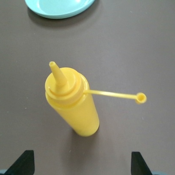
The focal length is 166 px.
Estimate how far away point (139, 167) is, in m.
0.12
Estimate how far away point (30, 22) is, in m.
0.42
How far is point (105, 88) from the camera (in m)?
0.32
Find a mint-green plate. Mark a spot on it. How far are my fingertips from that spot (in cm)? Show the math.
Where the fingertips would meet: at (84, 155), depth ≈ 16.4 cm
Mint-green plate: at (59, 2), depth ≈ 43.7 cm
Forward = object depth - fingertip depth = 43.7 - 16.4 = 27.3 cm
Right of the fingertips ≈ -8.4 cm
Down from the fingertips ≈ -30.4 cm
Total distance = √(forward² + right² + down²) = √(27.3² + (-8.4)² + (-30.4)²) = 41.7 cm
